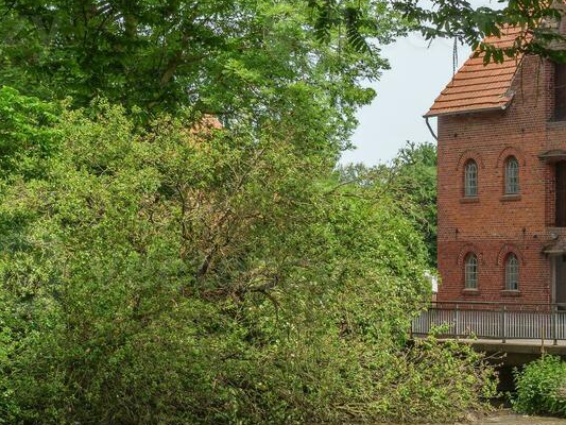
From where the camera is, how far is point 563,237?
138 feet

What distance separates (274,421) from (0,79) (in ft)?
49.8

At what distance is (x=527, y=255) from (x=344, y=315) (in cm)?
1678

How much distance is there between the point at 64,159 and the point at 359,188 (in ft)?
20.7

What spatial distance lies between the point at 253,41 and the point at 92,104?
4611 millimetres

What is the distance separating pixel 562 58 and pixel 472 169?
36642 millimetres

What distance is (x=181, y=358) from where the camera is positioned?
25.8m

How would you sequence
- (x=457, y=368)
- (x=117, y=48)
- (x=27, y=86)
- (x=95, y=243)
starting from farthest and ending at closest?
(x=457, y=368), (x=95, y=243), (x=27, y=86), (x=117, y=48)

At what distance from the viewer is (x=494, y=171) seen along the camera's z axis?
44.4m

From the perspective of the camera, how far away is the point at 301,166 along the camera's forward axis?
2734 centimetres

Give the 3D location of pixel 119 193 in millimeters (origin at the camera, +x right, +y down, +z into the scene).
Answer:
(-3038, -340, 25494)

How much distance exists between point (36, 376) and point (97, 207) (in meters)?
3.41

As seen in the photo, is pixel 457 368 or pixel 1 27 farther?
pixel 457 368

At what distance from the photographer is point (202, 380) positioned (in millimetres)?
26274

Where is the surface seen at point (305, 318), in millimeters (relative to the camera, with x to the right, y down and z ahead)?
(444, 2103, 27121)

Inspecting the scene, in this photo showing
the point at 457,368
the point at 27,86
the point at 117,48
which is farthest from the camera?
the point at 457,368

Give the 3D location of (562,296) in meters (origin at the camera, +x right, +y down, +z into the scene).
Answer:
(8.64, 2.61, 42.14)

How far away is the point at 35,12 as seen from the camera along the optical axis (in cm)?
1037

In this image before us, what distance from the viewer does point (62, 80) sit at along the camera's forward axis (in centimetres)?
1127

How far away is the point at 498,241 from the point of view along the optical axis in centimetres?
4421

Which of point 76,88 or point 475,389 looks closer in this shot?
point 76,88

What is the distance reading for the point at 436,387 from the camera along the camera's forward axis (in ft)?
98.3

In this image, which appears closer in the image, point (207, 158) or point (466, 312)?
point (207, 158)
